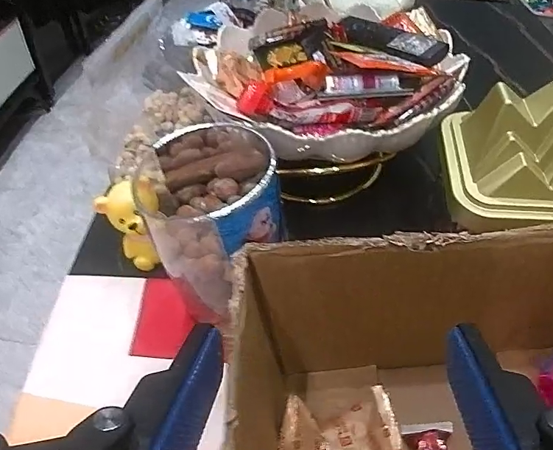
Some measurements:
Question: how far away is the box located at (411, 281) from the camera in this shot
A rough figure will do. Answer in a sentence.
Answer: I'd say 23 centimeters.

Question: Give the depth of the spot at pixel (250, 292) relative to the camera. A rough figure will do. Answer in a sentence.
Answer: Its depth is about 22 centimeters.

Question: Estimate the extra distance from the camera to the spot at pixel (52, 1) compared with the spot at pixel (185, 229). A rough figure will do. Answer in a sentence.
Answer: The spot at pixel (52, 1) is farther by 119 centimeters.

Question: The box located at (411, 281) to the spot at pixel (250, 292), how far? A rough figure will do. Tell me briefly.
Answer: Around 8 centimeters.

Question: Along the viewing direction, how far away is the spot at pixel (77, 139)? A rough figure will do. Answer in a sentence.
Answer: I'd say 137 centimeters.

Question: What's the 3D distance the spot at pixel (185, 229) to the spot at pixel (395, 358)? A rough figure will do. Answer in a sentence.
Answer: That's roughly 17 centimeters.

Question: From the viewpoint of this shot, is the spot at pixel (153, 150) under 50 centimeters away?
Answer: yep

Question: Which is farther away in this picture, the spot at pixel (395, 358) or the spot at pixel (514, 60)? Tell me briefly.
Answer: Looks like the spot at pixel (514, 60).

